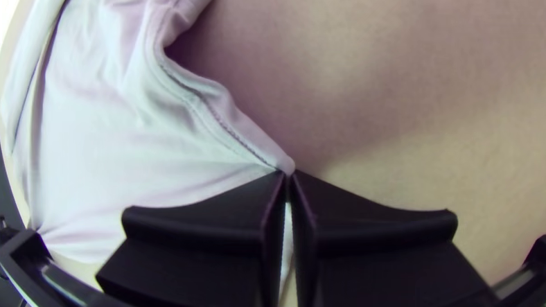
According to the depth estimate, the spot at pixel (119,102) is thirteen centimetres from the camera.
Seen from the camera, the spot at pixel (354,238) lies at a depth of four centimetres.
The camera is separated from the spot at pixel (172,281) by three centimetres.
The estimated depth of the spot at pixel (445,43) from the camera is nine centimetres.
